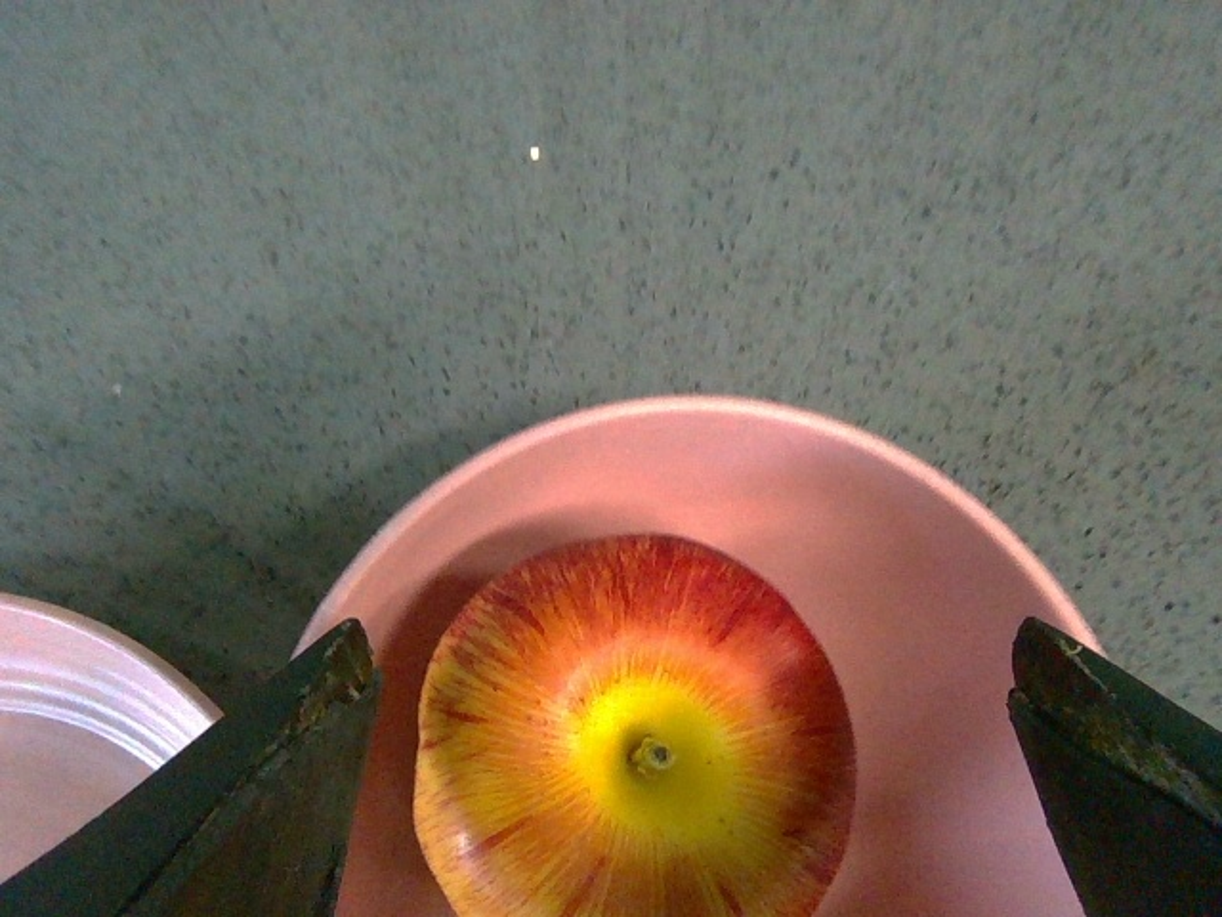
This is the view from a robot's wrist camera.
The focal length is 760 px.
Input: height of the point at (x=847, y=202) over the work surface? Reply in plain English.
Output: It's 0.0 cm up.
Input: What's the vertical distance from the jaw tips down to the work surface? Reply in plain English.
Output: The drop is 7.7 cm.
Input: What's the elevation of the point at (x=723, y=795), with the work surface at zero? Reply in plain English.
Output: It's 6.3 cm up.
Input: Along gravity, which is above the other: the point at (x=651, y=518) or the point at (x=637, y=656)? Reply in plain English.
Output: The point at (x=637, y=656) is higher.
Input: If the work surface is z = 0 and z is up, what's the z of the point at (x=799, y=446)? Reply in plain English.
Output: It's 5.6 cm up.
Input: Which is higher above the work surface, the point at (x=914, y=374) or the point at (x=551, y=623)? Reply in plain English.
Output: It's the point at (x=551, y=623).
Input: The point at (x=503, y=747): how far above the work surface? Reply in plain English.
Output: Its height is 6.4 cm.
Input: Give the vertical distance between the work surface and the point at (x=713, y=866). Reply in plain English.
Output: It's 6.3 cm up.
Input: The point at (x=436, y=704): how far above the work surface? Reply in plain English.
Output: Its height is 6.2 cm.
